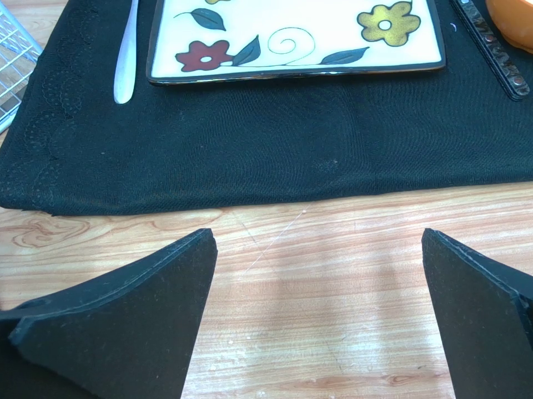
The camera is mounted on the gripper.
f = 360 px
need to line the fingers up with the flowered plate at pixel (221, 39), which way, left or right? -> left
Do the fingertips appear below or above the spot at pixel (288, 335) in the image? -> above
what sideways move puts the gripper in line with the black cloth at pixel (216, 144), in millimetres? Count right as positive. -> -67
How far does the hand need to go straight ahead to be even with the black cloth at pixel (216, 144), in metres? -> 0.094
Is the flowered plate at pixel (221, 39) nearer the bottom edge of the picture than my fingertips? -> no
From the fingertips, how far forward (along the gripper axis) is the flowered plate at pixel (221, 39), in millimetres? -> 185
